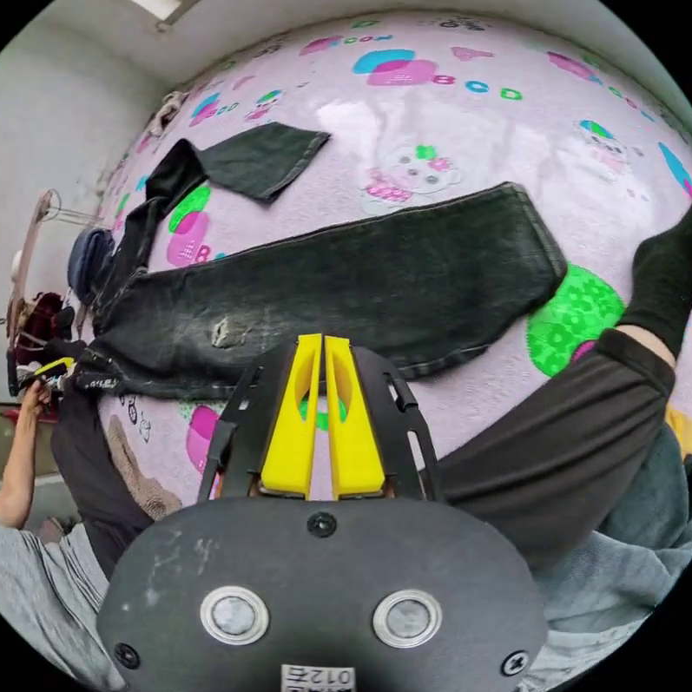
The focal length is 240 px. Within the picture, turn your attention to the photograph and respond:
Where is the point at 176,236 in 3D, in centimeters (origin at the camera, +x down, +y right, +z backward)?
(-37.7, -58.0, -66.9)

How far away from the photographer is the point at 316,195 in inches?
20.03

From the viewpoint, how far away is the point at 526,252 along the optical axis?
0.334m

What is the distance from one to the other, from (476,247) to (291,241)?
1.236ft

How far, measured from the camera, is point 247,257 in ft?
1.750

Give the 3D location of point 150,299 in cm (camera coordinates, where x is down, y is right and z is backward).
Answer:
(-14.9, -63.2, -63.0)

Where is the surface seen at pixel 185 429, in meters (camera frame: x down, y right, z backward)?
(0.216, -0.402, -0.519)

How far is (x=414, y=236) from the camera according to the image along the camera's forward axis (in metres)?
0.425

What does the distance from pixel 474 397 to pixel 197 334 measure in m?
0.612

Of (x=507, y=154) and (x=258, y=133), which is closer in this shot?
(x=507, y=154)

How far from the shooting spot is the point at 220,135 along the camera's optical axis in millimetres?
697

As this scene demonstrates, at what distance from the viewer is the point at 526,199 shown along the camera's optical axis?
0.336 meters

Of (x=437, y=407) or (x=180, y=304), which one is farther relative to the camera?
(x=180, y=304)

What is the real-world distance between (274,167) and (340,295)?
45.7cm

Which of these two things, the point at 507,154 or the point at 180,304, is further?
the point at 180,304

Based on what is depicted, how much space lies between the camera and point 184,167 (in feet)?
2.218

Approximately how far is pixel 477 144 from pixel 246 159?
0.675 meters

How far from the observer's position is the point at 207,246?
60.3cm

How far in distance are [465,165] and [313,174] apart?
0.364 metres

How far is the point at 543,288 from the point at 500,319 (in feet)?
0.308

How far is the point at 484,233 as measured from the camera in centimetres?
37.2
